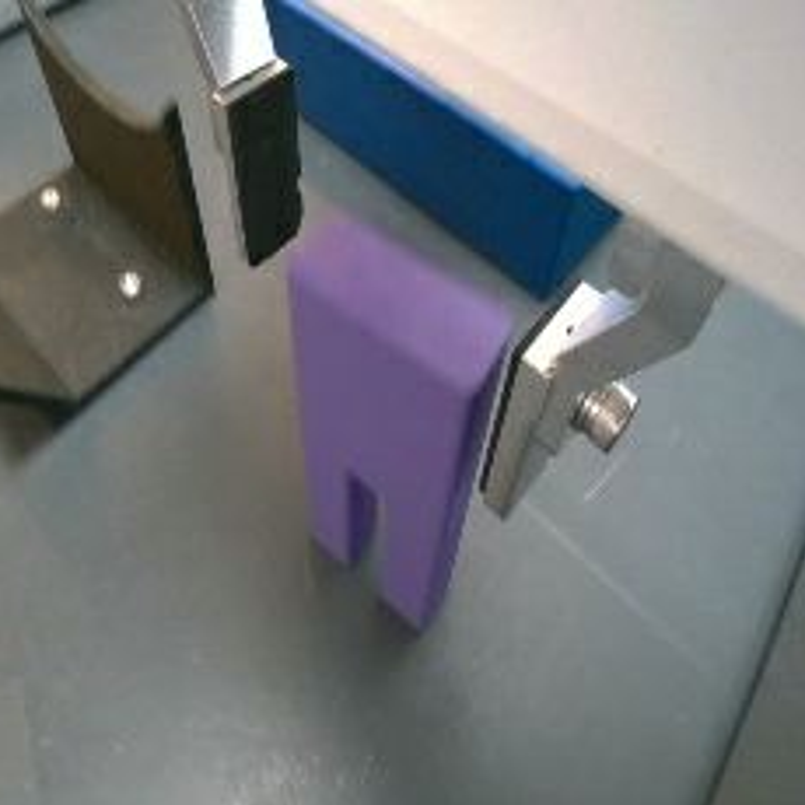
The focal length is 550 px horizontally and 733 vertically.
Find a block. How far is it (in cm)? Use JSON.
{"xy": [400, 358], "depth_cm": 12.2}
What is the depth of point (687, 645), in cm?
19.1
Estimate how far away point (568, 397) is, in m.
0.11
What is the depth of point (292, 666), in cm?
19.0
